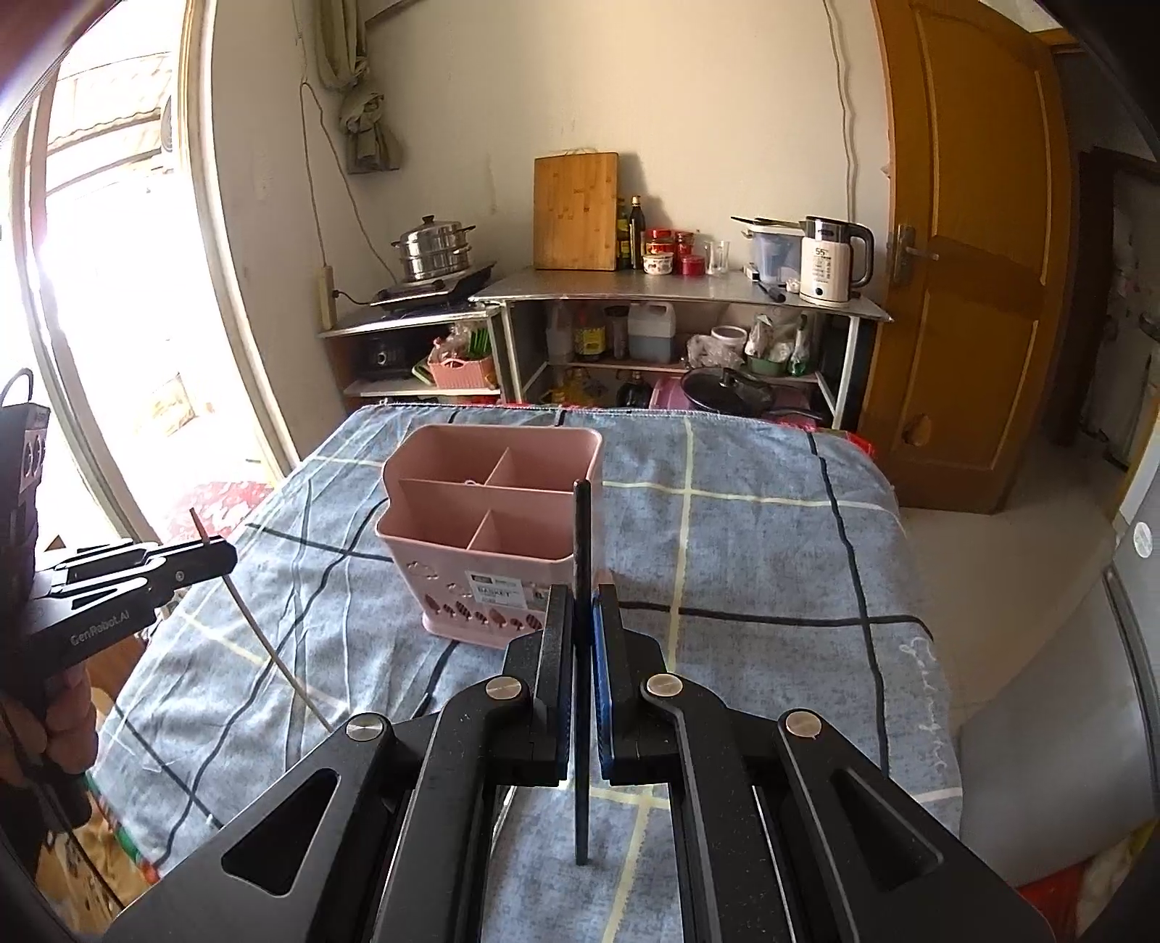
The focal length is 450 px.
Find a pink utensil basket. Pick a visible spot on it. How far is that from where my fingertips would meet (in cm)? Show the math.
Where the fingertips would meet: at (581, 610), depth ≈ 12.9 cm
Pink utensil basket: at (477, 521), depth ≈ 31.2 cm
Ahead = object depth - fingertip depth = 31.2 - 12.9 = 18.3 cm
Right of the fingertips ≈ -7.2 cm
Down from the fingertips ≈ -1.2 cm
Straight-line distance = √(ahead² + right² + down²) = √(18.3² + (-7.2)² + (-1.2)²) = 19.7 cm
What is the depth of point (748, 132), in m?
1.063
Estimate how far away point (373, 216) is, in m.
1.461
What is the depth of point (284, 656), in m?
0.320
